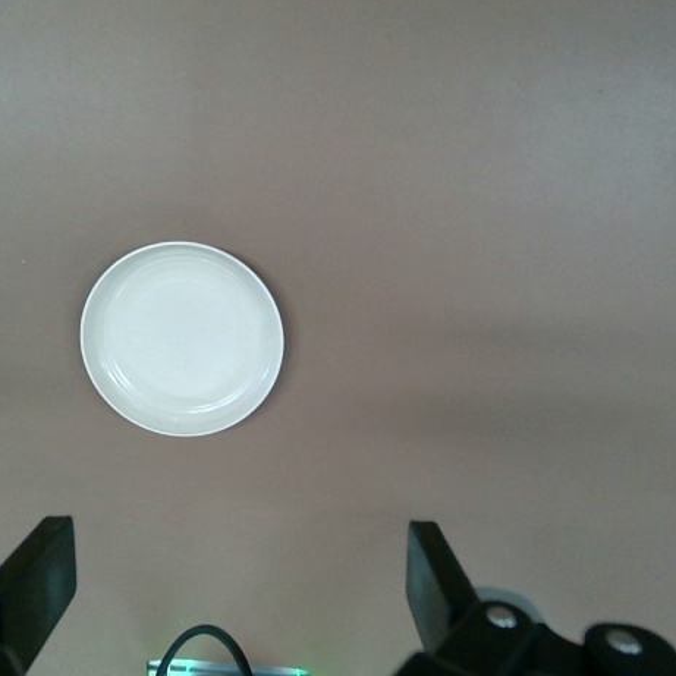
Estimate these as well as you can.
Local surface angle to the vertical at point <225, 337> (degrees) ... 89°
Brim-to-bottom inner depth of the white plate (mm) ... 16 mm
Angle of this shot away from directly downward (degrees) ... 16°
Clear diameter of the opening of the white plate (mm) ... 187 mm
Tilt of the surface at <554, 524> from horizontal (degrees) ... 0°
